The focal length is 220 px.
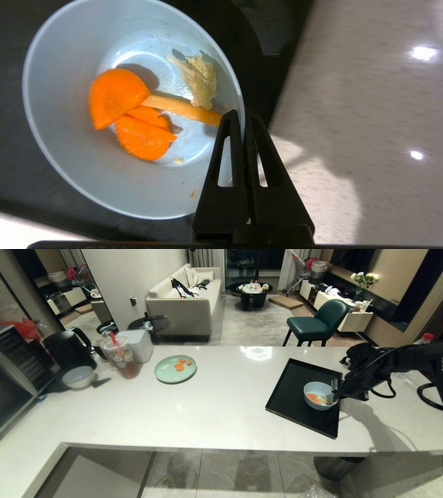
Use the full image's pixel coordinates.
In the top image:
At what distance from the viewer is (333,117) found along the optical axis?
0.532 feet

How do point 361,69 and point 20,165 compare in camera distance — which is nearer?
point 361,69

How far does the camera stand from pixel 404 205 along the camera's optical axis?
18.1 centimetres

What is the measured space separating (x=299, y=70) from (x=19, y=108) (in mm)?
221

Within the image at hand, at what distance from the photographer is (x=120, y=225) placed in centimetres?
21.0

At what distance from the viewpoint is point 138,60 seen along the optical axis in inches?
5.91

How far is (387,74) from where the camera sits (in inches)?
5.86

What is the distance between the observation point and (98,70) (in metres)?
0.152

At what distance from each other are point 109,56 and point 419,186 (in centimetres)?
25.1

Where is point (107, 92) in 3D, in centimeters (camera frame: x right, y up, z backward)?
(-7.7, 2.2, -15.0)

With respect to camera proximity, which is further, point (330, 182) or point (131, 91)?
point (330, 182)

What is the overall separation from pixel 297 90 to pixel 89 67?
14.2 centimetres

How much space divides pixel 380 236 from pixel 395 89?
13.2 centimetres

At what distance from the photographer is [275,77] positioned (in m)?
0.155

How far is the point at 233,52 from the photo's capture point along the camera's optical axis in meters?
0.151

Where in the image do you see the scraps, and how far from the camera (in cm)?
(138, 114), 16.0 cm

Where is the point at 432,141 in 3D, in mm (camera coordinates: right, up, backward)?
(154, -12, -161)

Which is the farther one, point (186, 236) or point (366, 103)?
point (186, 236)
